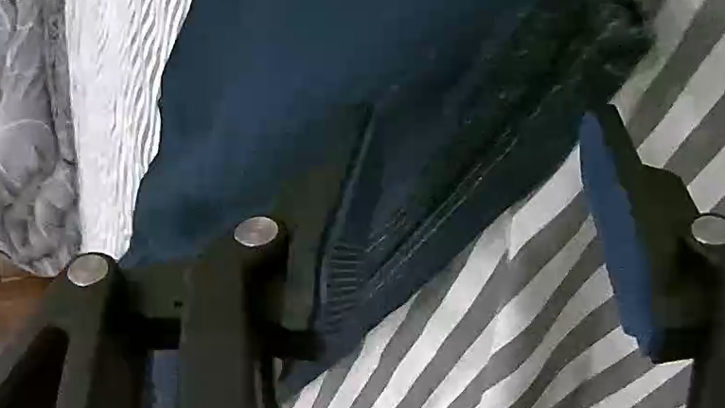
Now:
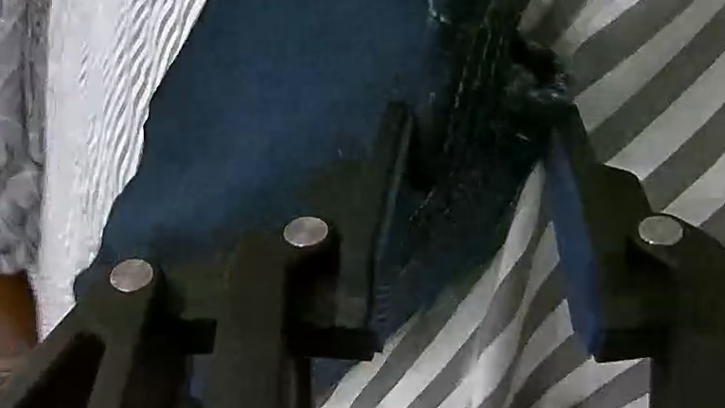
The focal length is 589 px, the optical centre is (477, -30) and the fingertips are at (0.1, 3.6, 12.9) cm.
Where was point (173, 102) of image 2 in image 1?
[186, 76]
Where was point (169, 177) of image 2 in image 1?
[191, 153]
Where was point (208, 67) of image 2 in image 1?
[216, 37]
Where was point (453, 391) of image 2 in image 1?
[486, 327]
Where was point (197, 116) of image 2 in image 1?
[212, 88]
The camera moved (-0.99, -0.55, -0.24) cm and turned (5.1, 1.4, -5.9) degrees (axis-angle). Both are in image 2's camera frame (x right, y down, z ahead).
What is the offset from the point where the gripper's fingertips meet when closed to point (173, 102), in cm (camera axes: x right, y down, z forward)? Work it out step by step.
Match in image 1: (186, 76)
Lens distortion: too large to triangulate
Depth ≈ 30.0 cm
Right of the camera ≈ -17.4 cm
Down from the camera ≈ 7.6 cm
Offset = (right, down, depth) - fingertips = (-17.4, 7.6, 30.0) - (0.1, 3.6, 12.9) = (-17.5, 4.0, 17.1) cm
Would closing now pinch that exact spot? no
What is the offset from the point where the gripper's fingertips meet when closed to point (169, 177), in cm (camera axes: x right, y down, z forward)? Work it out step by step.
Match in image 1: (191, 153)
Lens distortion: too large to triangulate
Depth ≈ 28.6 cm
Right of the camera ≈ -17.4 cm
Down from the camera ≈ 11.7 cm
Offset = (right, down, depth) - fingertips = (-17.4, 11.7, 28.6) - (0.1, 3.6, 12.9) = (-17.5, 8.1, 15.7) cm
Would closing now pinch that exact spot? no
